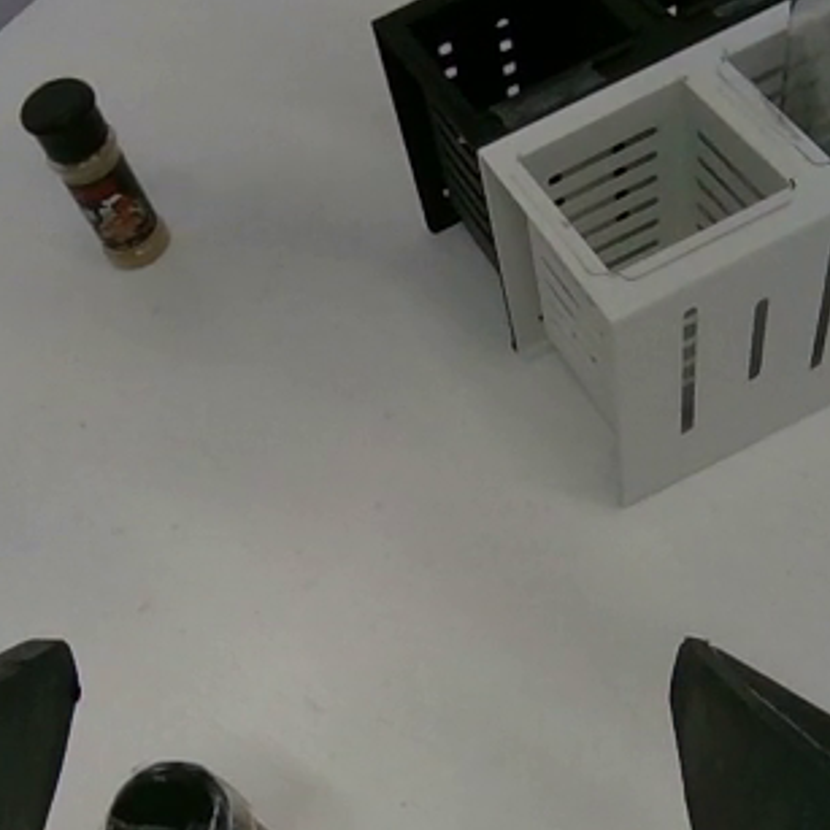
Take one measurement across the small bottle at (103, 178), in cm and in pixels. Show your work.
Physical span ~ 10.7 cm
Edge pixels: (44, 87), (155, 257)
Apparent span = sqrt((155 - 44)**2 + (257 - 87)**2) = 203 px
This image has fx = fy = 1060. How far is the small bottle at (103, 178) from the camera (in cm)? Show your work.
Distance = focal length * physical span / apparent span = 1060 * 10.7 / 203 = 55.9 cm
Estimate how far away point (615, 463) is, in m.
0.490
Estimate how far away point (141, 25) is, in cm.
75.5
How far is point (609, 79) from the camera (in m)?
0.427
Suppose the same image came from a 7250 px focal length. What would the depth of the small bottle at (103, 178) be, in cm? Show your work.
Distance = focal length * physical span / apparent span = 7250 * 10.7 / 203 = 382.1 cm
